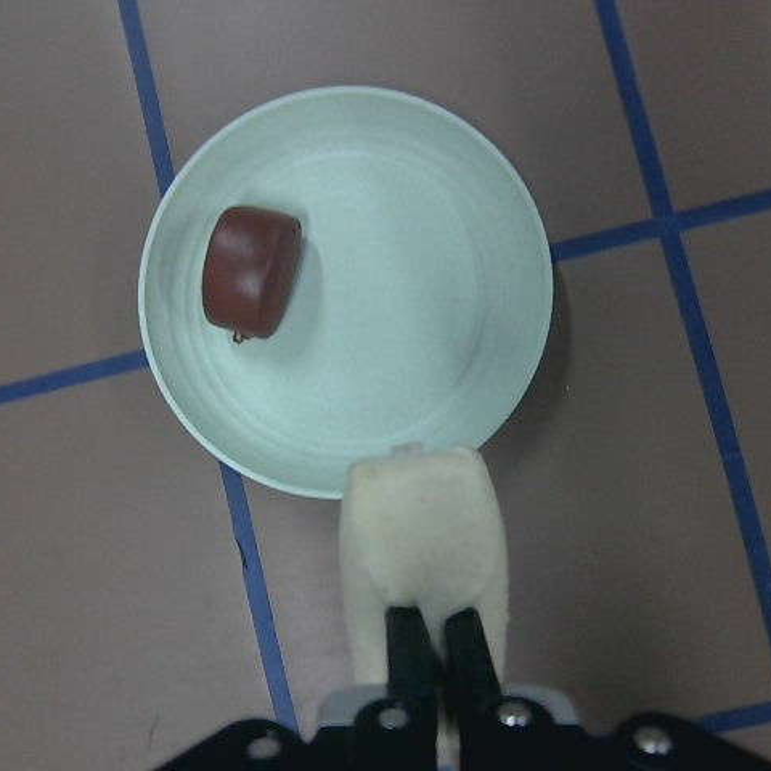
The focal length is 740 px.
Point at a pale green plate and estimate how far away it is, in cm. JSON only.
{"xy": [410, 336], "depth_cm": 37.1}
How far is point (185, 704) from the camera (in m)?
0.378
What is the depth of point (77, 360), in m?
0.390
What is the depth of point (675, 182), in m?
0.366
